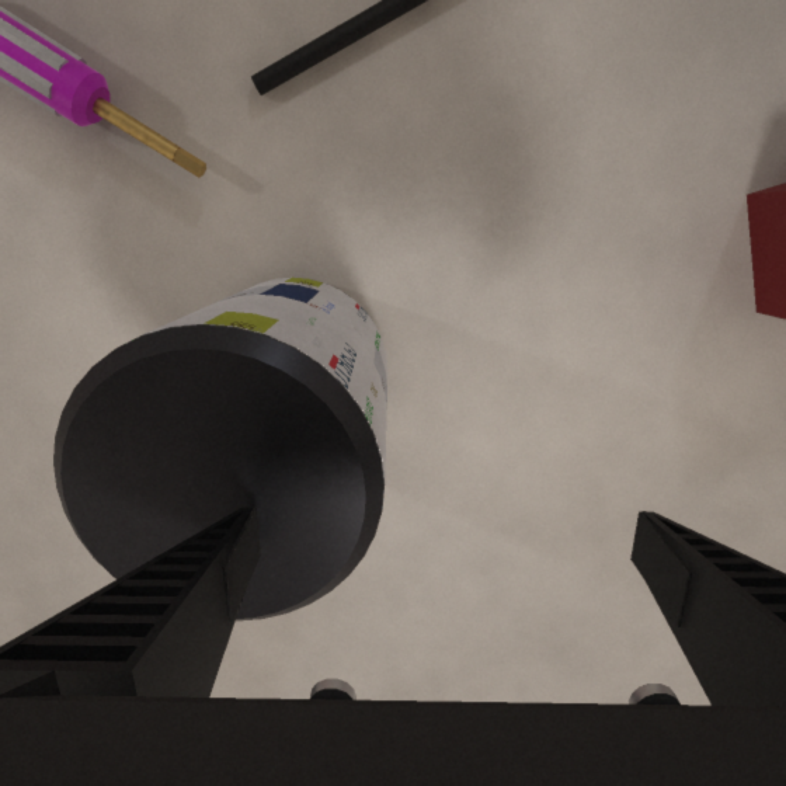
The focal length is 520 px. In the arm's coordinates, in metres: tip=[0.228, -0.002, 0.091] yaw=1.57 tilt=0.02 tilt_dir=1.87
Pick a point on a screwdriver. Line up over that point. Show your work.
Screwdriver: pixel (72, 87)
Where the gripper would land: (419, 383)
Gap right in the image ≈ -0.115 m
Gap up in the image ≈ 0.107 m
Image right, in the arm's axes = (cos(yaw), sin(yaw)) = (cos(1.57), sin(1.57)) = (0.001, 1.000)
Image up, in the arm's axes = (-sin(yaw), cos(yaw)) = (-1.000, 0.001)
Move = gap right × image right + gap up × image up = -0.115 × (0.001, 1.000) + 0.107 × (-1.000, 0.001) = (-0.107, -0.115) m
Target = tip + move = (0.228, -0.002) + (-0.107, -0.115) = (0.121, -0.117) m
Distance to move = √((-0.107)² + (-0.115)²) = 0.157 m
Lined up already (within 0.02 m)? 0.157 ≥ 0.02, so no
